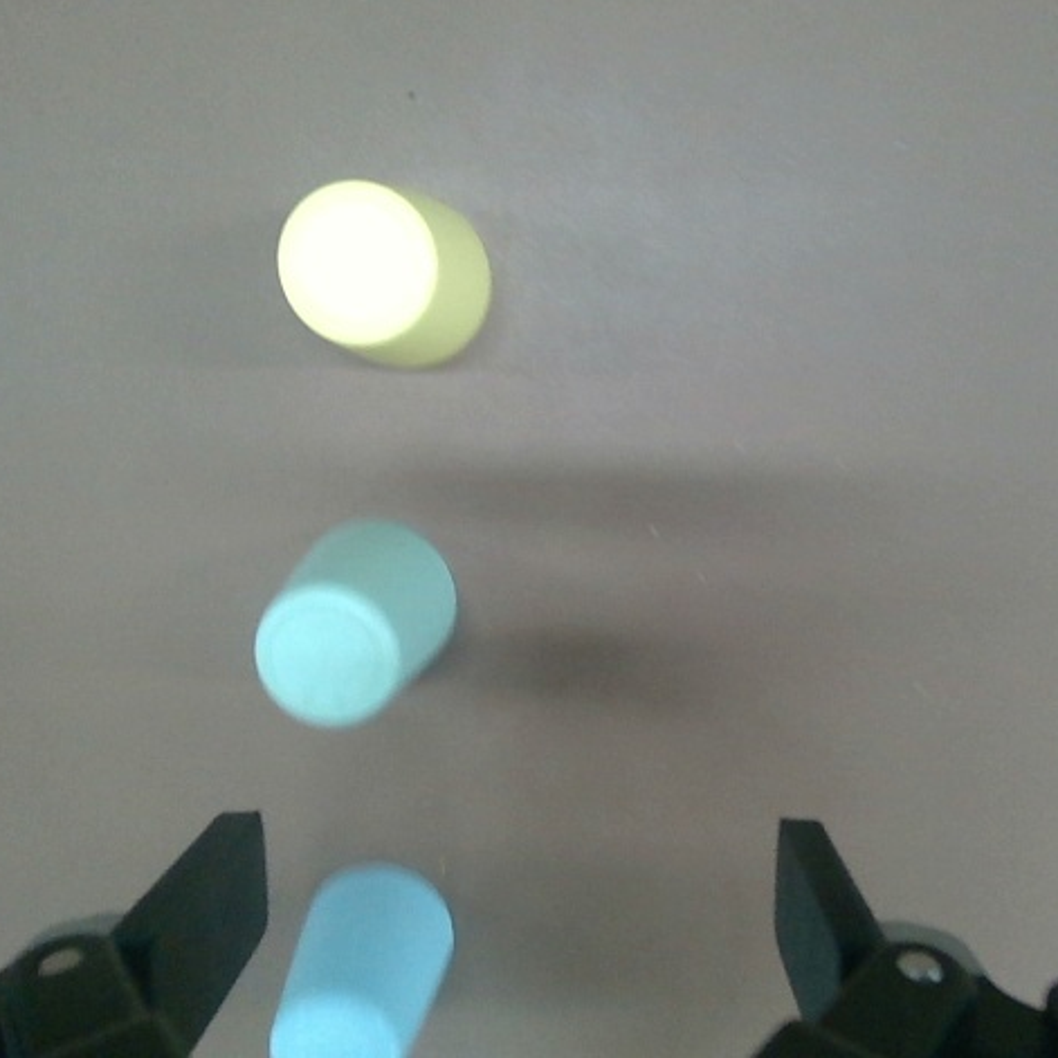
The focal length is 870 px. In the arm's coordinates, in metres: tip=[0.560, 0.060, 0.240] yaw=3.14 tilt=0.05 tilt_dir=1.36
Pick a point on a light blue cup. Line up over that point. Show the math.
Light blue cup: pixel (365, 609)
Spot straight below the gripper: (564, 565)
Offset right in the image ≈ -0.071 m
Offset up in the image ≈ 0.003 m
Image right, in the arm's axes = (cos(yaw), sin(yaw)) = (cos(3.14), sin(3.14)) = (-1.000, 0.002)
Image up, in the arm's axes = (-sin(yaw), cos(yaw)) = (-0.002, -1.000)
Move = offset right · image right + offset up · image up = -0.071 · (-1.000, 0.002) + 0.003 · (-0.002, -1.000) = (0.071, -0.003) m
Target = tip + move = (0.560, 0.060) + (0.071, -0.003) = (0.631, 0.057) m
Length of the move = √(0.071² + (-0.003)²) = 0.071 m
Lined up before moving (within 0.02 m)? 0.071 ≥ 0.02, so no
